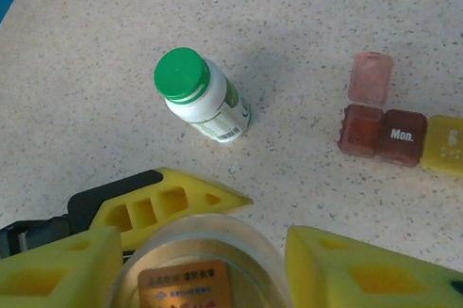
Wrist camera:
1. the depth at the yellow container at pixel (450, 145)?
A. 0.252 m
B. 0.129 m
A.
2. From end to end, how long is the dark red container at pixel (362, 131)?
A. 0.018 m
B. 0.039 m
C. 0.082 m
D. 0.173 m
B.
